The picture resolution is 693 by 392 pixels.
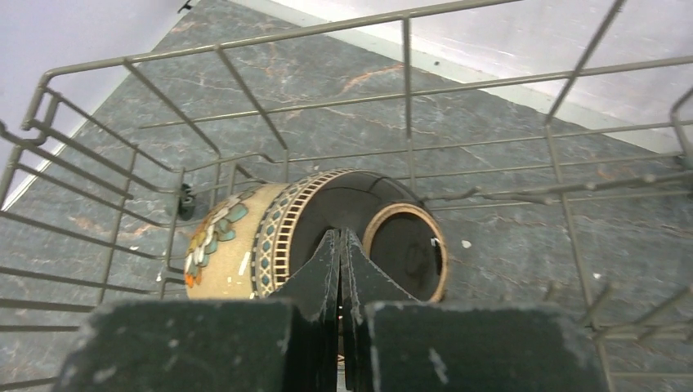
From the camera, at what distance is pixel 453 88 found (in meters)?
0.248

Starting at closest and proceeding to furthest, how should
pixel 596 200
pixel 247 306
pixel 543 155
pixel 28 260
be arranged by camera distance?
pixel 247 306 < pixel 596 200 < pixel 543 155 < pixel 28 260

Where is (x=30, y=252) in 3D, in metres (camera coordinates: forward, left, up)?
(0.381, 0.342, -0.061)

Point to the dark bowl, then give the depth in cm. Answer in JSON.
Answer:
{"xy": [405, 245], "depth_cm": 17.9}

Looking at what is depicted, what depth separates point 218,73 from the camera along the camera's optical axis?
1.414 feet

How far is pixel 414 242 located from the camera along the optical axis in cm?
18.2

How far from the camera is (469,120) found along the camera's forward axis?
0.343 meters

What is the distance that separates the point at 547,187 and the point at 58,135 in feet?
1.133

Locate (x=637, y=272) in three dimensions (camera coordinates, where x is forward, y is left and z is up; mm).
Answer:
(265, -222, -57)

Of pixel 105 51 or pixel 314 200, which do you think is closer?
pixel 314 200

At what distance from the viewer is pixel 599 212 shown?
0.287 metres

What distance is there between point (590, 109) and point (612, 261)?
144mm

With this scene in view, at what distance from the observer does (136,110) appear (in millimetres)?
433

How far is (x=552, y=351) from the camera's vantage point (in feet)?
0.103

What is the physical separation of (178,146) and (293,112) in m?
0.138

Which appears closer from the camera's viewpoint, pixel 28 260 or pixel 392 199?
pixel 392 199

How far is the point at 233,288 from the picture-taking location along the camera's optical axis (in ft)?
0.600

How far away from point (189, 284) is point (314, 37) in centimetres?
33.2
